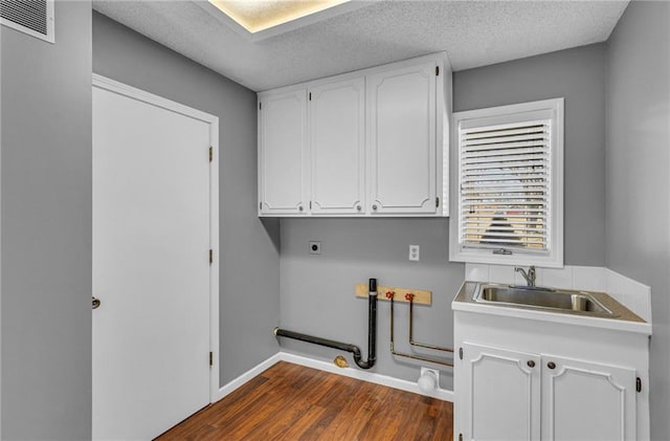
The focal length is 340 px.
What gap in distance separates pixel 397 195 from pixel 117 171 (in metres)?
1.65

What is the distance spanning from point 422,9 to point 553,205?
143cm

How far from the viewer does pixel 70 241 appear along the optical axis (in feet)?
3.67

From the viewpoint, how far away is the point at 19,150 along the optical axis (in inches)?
39.2

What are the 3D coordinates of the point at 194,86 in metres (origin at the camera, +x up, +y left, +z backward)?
(0.90, 0.95, -2.27)

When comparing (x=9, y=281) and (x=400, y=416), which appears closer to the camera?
(x=9, y=281)

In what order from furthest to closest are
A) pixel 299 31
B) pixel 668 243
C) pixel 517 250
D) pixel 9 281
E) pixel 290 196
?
pixel 290 196
pixel 517 250
pixel 299 31
pixel 668 243
pixel 9 281

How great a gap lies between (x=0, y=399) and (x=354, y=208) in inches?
74.6

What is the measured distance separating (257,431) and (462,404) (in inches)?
49.1

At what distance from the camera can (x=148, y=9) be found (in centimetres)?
171

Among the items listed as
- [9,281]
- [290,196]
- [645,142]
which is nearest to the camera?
[9,281]

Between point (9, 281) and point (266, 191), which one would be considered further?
point (266, 191)

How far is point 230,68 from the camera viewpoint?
236 centimetres

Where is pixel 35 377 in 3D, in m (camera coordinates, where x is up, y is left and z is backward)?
(-0.48, 0.91, -1.03)

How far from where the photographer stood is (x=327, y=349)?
2.92 m

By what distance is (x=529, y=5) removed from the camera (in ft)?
5.46

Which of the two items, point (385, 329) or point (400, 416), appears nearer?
point (400, 416)

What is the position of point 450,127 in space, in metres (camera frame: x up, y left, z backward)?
(0.66, -0.81, -2.37)

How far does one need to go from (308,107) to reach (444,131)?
1035mm

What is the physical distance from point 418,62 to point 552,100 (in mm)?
877

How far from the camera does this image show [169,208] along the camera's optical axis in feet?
6.96

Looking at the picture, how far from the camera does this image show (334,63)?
2275 mm

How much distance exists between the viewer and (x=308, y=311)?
9.81 ft
